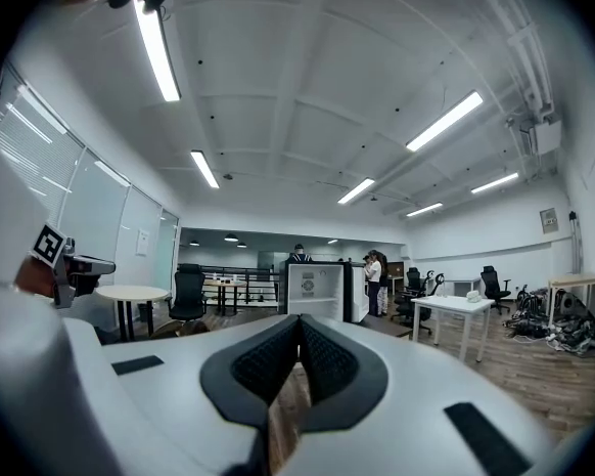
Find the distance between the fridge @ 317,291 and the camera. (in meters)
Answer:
1.17m.
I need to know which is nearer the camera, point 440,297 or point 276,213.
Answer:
Point 440,297.
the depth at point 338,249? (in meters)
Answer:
5.52m.
